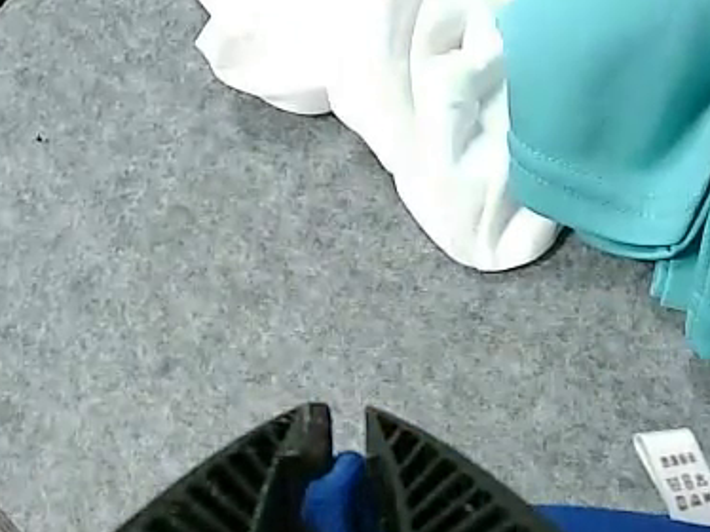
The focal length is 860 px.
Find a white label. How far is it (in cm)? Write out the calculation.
Pixel: (682, 475)
Opposite edges: (660, 492), (709, 468)
Size in the image = √((709 − 660)² + (492 − 468)²) = 55 px
Real size ≈ 1.6 cm
Depth = focal length × real size ÷ size in the image = 860 × 1.6 ÷ 55 = 25.0 cm
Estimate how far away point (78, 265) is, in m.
0.367
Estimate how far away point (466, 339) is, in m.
0.289
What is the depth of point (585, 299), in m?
0.274
